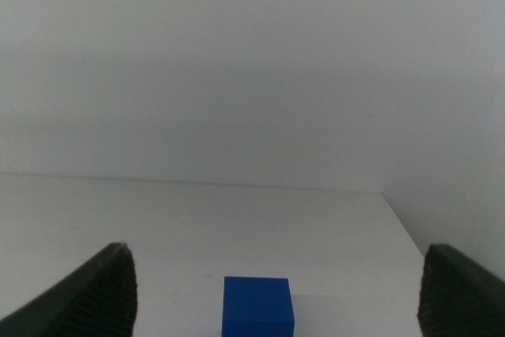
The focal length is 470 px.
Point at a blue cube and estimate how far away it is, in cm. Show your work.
Location: (257, 306)
Opposite edges: (223, 306), (292, 306)
Size in the image = 292 − 223 = 69 px
Real size ≈ 4.9 cm
Depth = focal length × real size ÷ size in the image = 470 × 4.9 ÷ 69 = 33.4 cm
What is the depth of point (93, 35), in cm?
60.6
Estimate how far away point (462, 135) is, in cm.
66.4
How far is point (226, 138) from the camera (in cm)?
65.5
